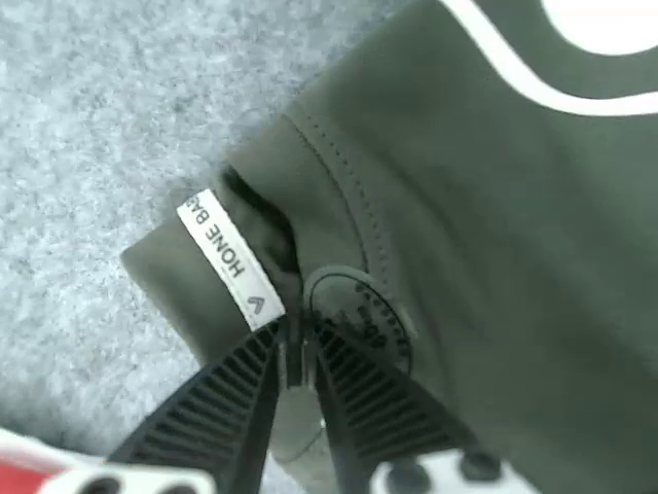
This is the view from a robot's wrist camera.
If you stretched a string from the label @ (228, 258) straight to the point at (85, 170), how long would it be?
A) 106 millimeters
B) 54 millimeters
B
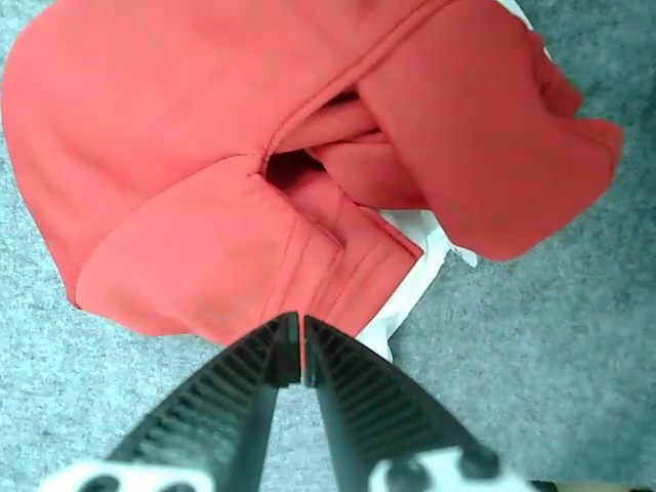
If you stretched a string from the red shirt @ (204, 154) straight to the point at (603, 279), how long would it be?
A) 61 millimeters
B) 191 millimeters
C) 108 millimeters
B
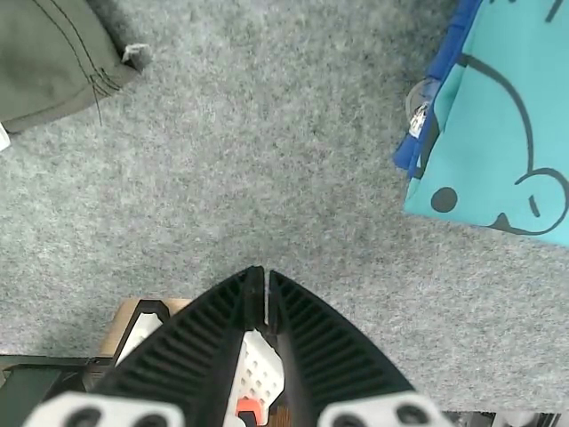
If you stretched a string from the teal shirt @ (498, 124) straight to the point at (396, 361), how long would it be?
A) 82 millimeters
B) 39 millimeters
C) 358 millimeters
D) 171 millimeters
D
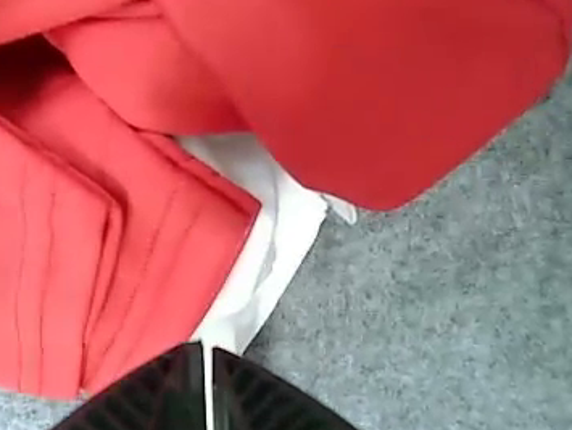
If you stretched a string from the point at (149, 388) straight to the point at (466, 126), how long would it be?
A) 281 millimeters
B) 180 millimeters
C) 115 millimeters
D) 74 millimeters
D
